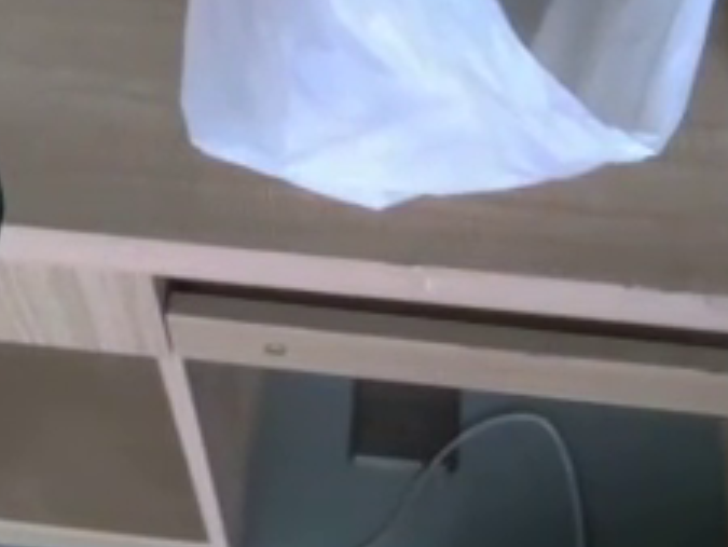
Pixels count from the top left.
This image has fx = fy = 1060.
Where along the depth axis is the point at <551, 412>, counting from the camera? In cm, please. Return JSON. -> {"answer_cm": 114.8}
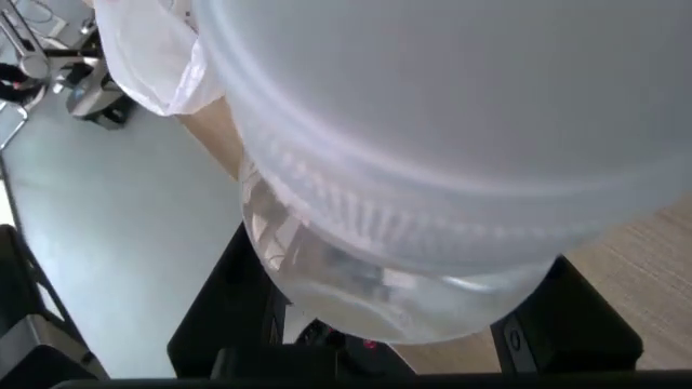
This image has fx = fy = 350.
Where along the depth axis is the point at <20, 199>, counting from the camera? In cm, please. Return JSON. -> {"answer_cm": 220.4}
